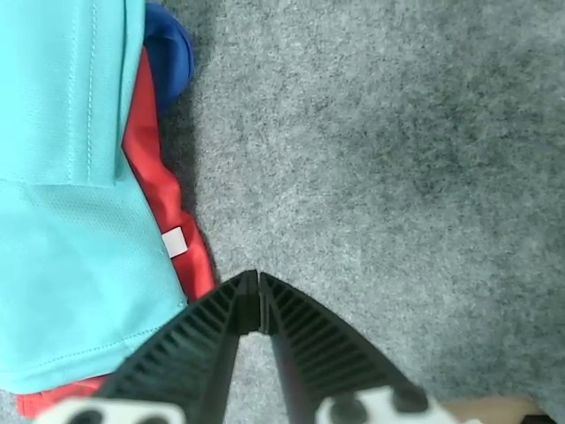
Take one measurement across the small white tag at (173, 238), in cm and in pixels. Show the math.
Real size ≈ 1.3 cm
Edges: (170, 230), (179, 253)
Apparent size = √((179 − 170)² + (253 − 230)²) = 25 px
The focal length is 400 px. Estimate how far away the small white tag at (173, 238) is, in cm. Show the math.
Depth = focal length × real size / apparent size = 400 × 1.3 / 25 = 20.8 cm
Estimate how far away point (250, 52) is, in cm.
20.3
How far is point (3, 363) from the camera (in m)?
0.209
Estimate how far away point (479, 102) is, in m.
0.182
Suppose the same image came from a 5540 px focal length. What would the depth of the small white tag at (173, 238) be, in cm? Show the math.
Depth = focal length × real size / apparent size = 5540 × 1.3 / 25 = 288.1 cm
